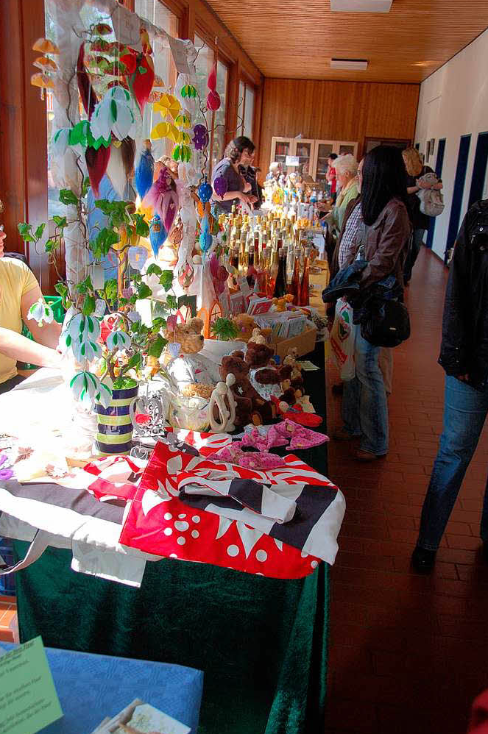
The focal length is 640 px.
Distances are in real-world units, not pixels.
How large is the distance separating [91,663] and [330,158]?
13686 mm

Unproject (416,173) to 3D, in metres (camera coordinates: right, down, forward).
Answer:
(1.90, -2.12, 7.03)

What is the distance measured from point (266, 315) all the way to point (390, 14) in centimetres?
628

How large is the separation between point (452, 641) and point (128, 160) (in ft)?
6.20

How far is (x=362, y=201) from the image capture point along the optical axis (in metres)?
3.18

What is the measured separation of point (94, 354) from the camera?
1473 mm

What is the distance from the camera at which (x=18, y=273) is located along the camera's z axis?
8.60 feet

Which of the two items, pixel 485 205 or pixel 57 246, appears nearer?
pixel 57 246

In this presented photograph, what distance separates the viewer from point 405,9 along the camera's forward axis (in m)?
7.22

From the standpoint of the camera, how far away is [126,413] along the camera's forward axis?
5.17ft

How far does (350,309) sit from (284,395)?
1296 mm

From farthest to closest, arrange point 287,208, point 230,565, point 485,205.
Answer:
1. point 287,208
2. point 485,205
3. point 230,565

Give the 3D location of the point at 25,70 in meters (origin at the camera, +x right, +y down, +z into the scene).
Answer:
(-1.05, -1.42, 3.07)

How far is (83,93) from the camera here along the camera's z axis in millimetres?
1464

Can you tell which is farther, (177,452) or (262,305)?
(262,305)

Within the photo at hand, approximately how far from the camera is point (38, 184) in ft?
11.0

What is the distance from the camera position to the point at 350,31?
28.6ft

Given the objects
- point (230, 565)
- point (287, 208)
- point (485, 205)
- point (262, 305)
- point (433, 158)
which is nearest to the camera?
point (230, 565)

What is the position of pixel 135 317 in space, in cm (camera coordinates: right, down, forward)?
(-27, -12, 157)

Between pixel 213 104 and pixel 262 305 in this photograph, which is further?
pixel 262 305

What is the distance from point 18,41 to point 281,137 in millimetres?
13235

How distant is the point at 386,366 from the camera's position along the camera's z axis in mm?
4225

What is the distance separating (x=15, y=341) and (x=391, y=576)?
5.63 feet
